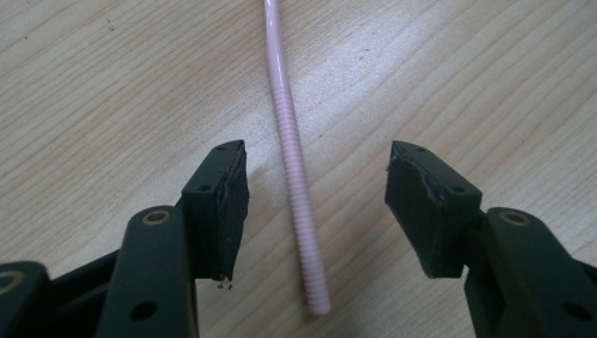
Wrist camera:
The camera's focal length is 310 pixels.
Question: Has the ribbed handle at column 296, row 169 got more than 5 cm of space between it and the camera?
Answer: yes

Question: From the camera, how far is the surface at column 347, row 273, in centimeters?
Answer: 12.0 cm

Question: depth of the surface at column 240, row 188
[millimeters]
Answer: 93 mm

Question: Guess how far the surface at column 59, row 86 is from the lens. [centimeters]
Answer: 12.7 cm

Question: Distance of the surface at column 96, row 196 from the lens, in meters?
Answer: 0.122 m

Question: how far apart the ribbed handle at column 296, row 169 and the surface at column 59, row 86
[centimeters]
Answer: 10.6 cm

